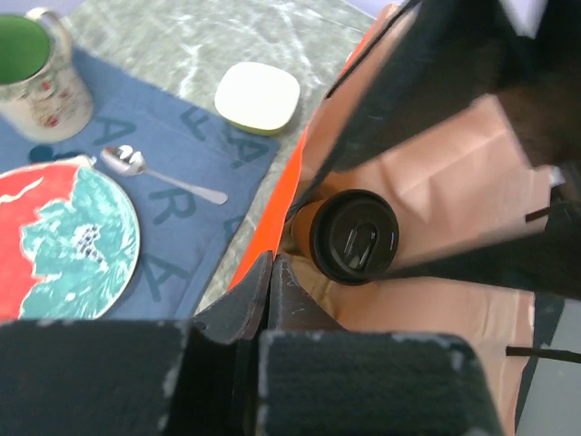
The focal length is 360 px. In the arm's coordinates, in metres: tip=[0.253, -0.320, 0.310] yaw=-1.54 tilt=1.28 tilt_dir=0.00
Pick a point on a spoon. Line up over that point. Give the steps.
Spoon: pixel (125, 161)
Where the gripper would land: (257, 330)
Gap right in the picture ~ -0.180 m
Gap up in the picture ~ 0.204 m
Picture right, in the arm's axes = (cos(yaw), sin(yaw)) = (cos(-1.54), sin(-1.54)) = (0.031, -1.000)
Picture up, in the arm's axes = (-sin(yaw), cos(yaw)) = (1.000, 0.031)
Move = gap right * picture right + gap up * picture up = -0.180 * (0.031, -1.000) + 0.204 * (1.000, 0.031) = (0.198, 0.186) m
Goal = tip + move = (0.253, -0.320) + (0.198, 0.186) = (0.451, -0.134) m
Length of the move = sqrt(0.198**2 + 0.186**2) = 0.272 m
Lined up before the move (within 0.02 m)? 0.272 >= 0.02, so no
